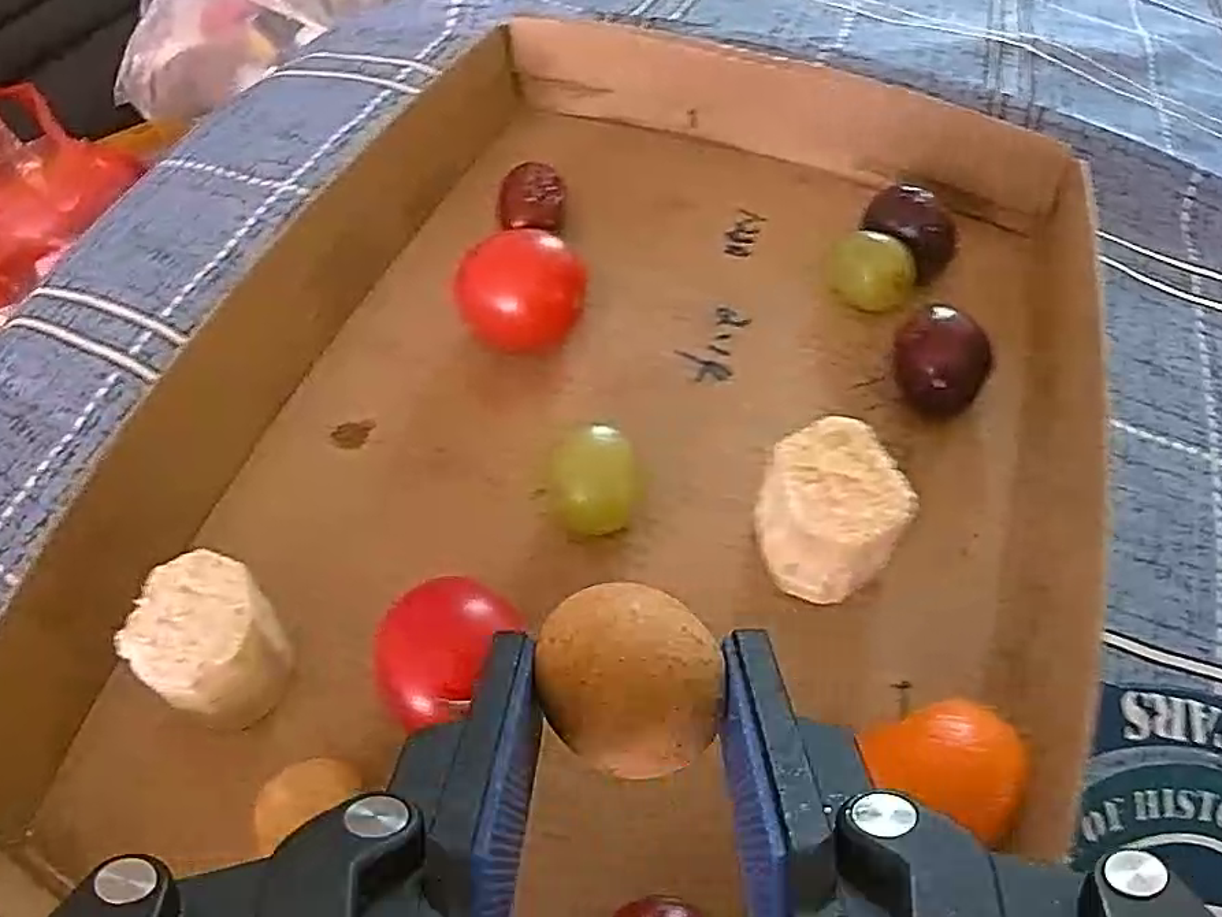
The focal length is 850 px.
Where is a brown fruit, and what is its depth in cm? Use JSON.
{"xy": [627, 683], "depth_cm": 10.7}
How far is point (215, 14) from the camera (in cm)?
69.3
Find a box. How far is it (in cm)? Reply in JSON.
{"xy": [1072, 416], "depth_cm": 18.9}
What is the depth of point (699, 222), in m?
0.257
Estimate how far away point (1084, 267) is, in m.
0.208
